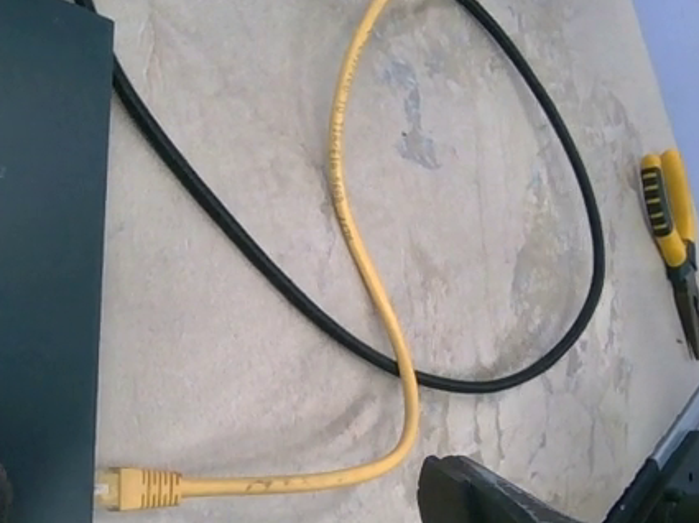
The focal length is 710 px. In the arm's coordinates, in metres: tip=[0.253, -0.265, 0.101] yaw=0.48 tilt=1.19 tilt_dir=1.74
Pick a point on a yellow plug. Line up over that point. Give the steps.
Yellow plug: pixel (129, 489)
Spot straight below the gripper: (95, 484)
Error right in the image ~ 0.015 m
Error up in the image ~ -0.001 m
Image right, in the arm's axes = (cos(yaw), sin(yaw)) = (cos(0.48), sin(0.48)) = (0.887, 0.462)
Image up, in the arm's axes = (-sin(yaw), cos(yaw)) = (-0.462, 0.887)
Move = error right * image right + error up * image up = 0.015 * (0.887, 0.462) + (-0.001) * (-0.462, 0.887) = (0.014, 0.006) m
Goal = tip + move = (0.253, -0.265) + (0.014, 0.006) = (0.267, -0.259) m
Length of the move = sqrt(0.014**2 + 0.006**2) = 0.015 m
Lined up before the move (within 0.02 m)? 0.015 < 0.02, so yes
